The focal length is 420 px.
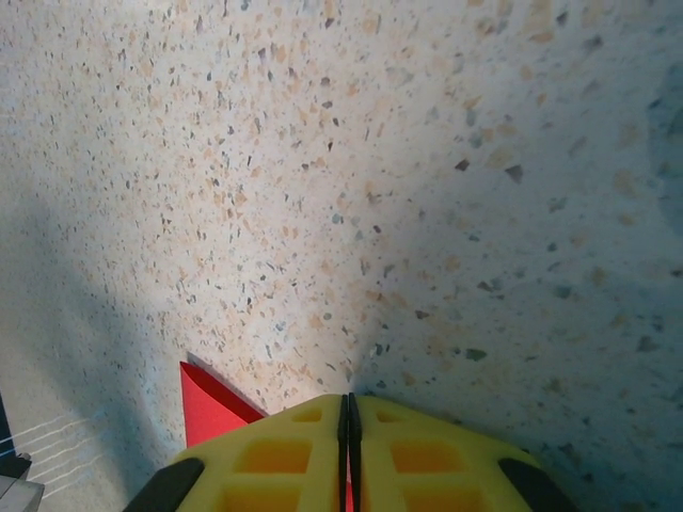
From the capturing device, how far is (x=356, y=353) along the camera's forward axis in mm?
91

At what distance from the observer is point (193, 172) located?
0.399 ft

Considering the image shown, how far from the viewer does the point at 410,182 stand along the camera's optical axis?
0.07 meters

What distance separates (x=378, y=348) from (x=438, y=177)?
37 mm

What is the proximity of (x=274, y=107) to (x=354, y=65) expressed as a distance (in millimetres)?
24

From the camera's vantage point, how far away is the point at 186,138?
12.1 cm

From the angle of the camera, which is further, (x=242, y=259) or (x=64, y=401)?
(x=64, y=401)

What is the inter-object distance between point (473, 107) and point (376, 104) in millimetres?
19

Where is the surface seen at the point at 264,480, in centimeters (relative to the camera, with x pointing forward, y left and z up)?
(5.7, 1.1, -3.0)

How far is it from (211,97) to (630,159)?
9.5 centimetres

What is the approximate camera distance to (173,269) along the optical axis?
0.466 feet

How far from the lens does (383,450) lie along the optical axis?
0.07 meters

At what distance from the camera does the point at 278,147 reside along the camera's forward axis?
3.76 inches

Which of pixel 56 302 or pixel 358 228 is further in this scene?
pixel 56 302

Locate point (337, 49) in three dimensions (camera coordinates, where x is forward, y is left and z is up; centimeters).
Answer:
(7.9, 0.1, 4.0)

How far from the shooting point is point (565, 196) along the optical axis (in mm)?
58

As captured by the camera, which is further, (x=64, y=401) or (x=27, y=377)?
(x=27, y=377)
